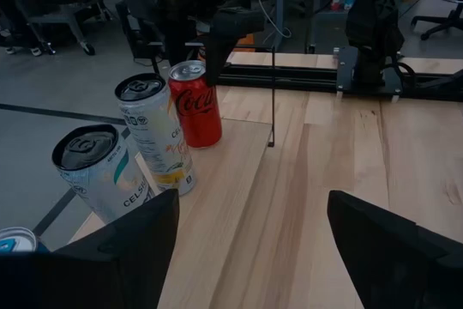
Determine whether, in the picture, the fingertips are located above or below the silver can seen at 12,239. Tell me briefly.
In the picture, the fingertips are above the silver can seen at 12,239.

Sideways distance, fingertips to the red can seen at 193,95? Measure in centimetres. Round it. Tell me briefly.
Approximately 7 cm to the left.

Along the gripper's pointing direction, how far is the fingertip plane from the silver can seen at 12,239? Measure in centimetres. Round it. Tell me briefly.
Looks like 6 cm.

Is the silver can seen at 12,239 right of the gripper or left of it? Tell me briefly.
Left!

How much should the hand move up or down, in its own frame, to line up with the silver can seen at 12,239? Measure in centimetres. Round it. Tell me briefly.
The gripper should go 6 cm down.

